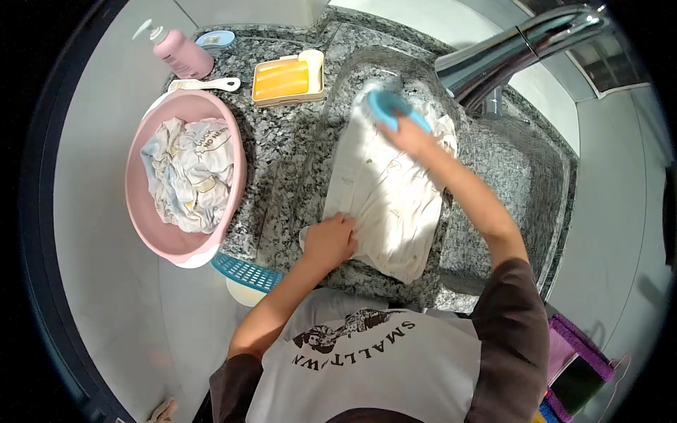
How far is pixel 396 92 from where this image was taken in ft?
1.446

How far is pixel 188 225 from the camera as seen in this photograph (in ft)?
0.885

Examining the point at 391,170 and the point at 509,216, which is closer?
the point at 509,216

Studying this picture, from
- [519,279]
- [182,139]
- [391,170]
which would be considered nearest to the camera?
[519,279]

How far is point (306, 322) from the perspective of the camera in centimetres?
41.2

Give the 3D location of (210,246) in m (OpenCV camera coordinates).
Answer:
(-0.197, 0.041, 0.257)

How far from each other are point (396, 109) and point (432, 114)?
0.133 meters

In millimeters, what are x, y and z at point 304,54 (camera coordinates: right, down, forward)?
(-78, -279, 288)

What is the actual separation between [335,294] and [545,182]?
73.2cm

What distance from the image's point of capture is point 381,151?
17.17 inches

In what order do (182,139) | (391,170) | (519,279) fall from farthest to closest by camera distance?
(391,170) → (182,139) → (519,279)

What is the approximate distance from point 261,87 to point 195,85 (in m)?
0.155

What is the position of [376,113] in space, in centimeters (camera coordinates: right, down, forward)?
(5.0, -19.8, 37.7)

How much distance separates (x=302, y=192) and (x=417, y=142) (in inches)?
9.16

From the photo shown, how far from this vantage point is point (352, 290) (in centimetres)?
39.1

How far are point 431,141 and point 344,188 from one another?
18.7 centimetres

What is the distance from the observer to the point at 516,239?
0.828 ft

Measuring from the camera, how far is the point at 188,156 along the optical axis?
24.4cm

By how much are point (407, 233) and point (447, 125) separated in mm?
269

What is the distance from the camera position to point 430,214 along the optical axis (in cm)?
42.2

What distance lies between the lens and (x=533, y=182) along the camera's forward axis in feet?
1.817

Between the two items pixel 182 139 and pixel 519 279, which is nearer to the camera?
pixel 519 279
